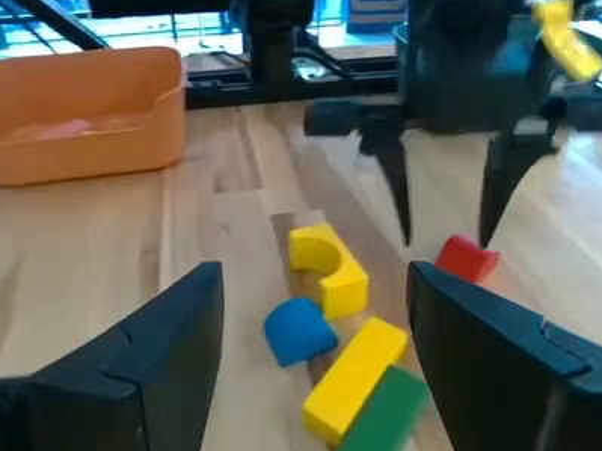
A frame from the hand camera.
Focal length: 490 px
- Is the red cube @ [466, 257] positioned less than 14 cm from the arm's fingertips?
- no
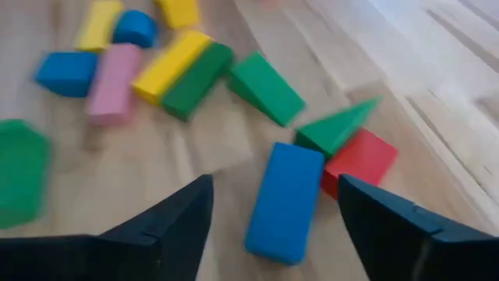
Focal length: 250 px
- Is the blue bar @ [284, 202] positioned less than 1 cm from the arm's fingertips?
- no
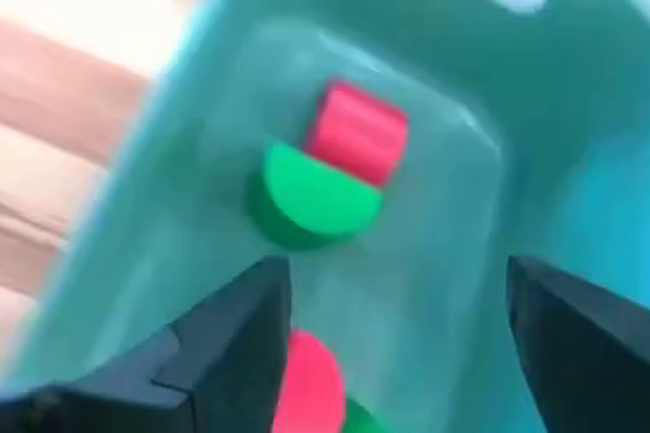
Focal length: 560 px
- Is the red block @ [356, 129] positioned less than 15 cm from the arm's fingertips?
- yes
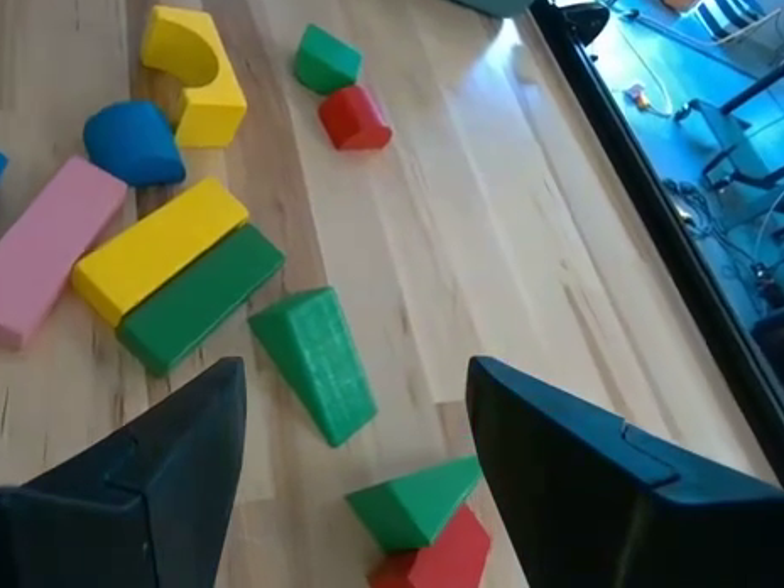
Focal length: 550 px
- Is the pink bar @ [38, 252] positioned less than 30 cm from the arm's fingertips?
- yes
